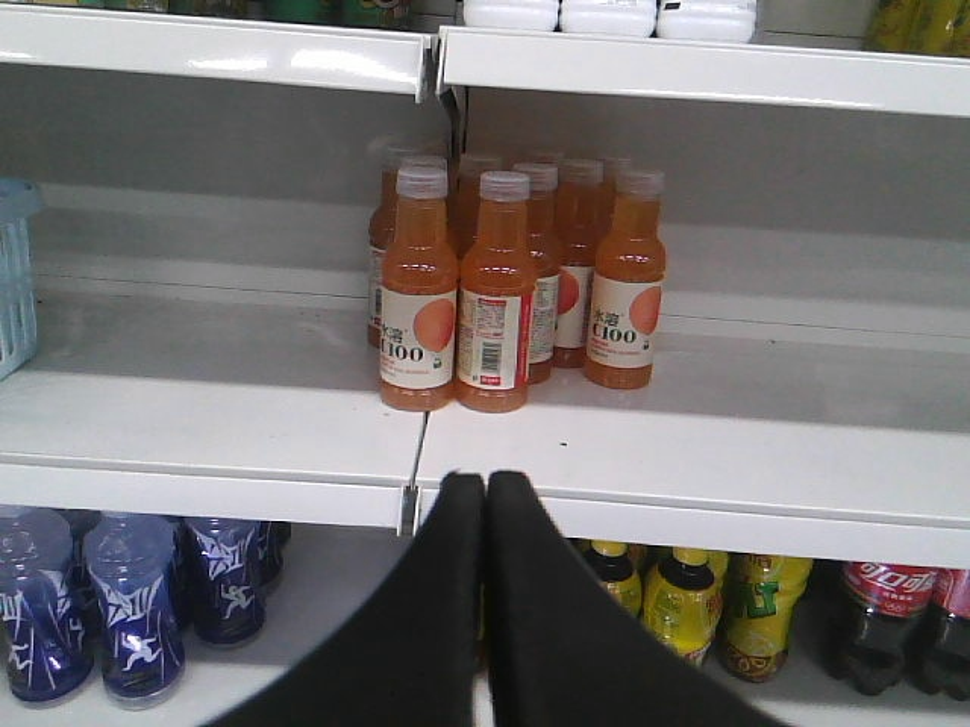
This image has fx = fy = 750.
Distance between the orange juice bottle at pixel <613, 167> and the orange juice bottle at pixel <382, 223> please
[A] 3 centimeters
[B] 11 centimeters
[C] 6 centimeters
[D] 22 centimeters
D
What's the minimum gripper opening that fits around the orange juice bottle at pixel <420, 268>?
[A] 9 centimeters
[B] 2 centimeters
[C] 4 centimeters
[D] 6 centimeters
D
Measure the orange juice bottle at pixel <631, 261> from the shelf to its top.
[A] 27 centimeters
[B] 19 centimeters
B
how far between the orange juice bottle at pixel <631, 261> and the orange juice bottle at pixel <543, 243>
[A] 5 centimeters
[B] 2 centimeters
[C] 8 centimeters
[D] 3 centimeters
C
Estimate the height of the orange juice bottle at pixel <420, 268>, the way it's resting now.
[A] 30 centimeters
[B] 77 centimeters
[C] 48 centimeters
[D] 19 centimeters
D
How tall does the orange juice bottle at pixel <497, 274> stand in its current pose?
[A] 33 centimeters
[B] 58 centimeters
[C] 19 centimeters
C
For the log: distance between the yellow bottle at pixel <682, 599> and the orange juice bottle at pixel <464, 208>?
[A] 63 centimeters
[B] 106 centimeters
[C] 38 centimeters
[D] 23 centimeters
C
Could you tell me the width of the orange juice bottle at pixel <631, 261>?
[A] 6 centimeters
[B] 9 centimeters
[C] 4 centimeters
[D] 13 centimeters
A
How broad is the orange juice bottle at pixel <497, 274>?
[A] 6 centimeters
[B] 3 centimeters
A
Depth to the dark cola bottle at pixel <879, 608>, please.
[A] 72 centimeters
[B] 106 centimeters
A
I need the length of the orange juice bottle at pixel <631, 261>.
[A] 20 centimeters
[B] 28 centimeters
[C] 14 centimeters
A
